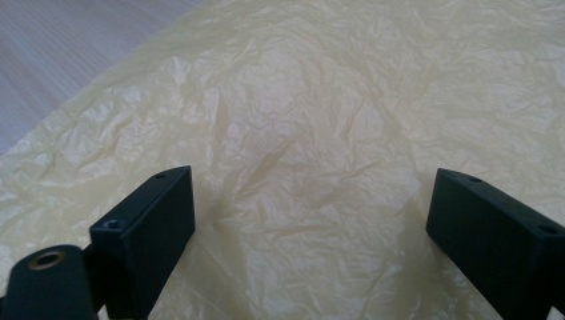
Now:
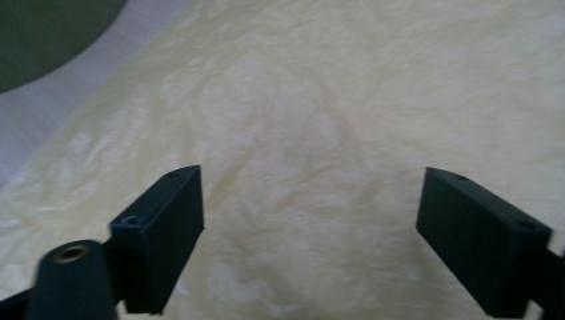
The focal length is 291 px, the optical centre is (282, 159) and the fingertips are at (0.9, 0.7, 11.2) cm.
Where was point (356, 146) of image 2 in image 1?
[405, 144]
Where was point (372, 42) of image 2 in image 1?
[419, 41]
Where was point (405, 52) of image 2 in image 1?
[454, 54]
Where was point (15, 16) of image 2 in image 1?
out of view
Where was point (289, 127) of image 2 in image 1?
[334, 117]
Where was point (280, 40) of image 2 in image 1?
[324, 29]
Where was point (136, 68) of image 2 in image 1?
[166, 42]
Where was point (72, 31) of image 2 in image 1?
out of view
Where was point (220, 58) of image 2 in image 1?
[260, 40]
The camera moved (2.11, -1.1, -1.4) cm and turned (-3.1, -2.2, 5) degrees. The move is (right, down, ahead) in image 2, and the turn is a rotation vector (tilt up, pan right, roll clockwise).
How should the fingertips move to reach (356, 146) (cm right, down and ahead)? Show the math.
Same point in image 1: (405, 144)
Lens distortion: small
Corrected for the turn = (405, 144) rotated by (3.1, 2.2, -5) degrees = (417, 116)
Parallax in x = 417 - 356 = 61 px
Pixels from centre = 417 - 282 = 135 px
Depth = (focal length * move right - pixels from centre * move ahead) / parallax = (291 * 2.11 - 135 * (-1.4)) / 61 = (614.01 - (-189)) / 61 = 803.01 / 61 = 13.2 cm
Right of the camera = (x - centre x) * depth / focal length = (356 - 282) * 13.2 / 291 = 3.4 cm
Down from the camera = (y - centre y) * depth / focal length = (146 - 159) * 13.2 / 291 = -0.6 cm
Offset = (right, down, depth) - fingertips = (3.4, -0.6, 13.2) - (0.9, 0.7, 11.2) = (2.5, -1.3, 2.0) cm
Would closing now pinch that exact spot? no
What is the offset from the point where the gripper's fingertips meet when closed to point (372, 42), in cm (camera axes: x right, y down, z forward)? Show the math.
Same point in image 1: (419, 41)
Lens distortion: small
Corrected for the turn = (419, 41) rotated by (3.1, 2.2, -5) degrees = (425, 7)
Parallax in x = 425 - 372 = 53 px
Pixels from centre = 425 - 282 = 143 px
Depth = (focal length * move right - pixels from centre * move ahead) / parallax = (291 * 2.11 - 143 * (-1.4)) / 53 = (614.01 - (-200.2)) / 53 = 814.21 / 53 = 15.4 cm
Right of the camera = (x - centre x) * depth / focal length = (372 - 282) * 15.4 / 291 = 4.8 cm
Down from the camera = (y - centre y) * depth / focal length = (42 - 159) * 15.4 / 291 = -6.2 cm
Offset = (right, down, depth) - fingertips = (4.8, -6.2, 15.4) - (0.9, 0.7, 11.2) = (3.9, -6.9, 4.2) cm
Would closing now pinch that exact spot? no
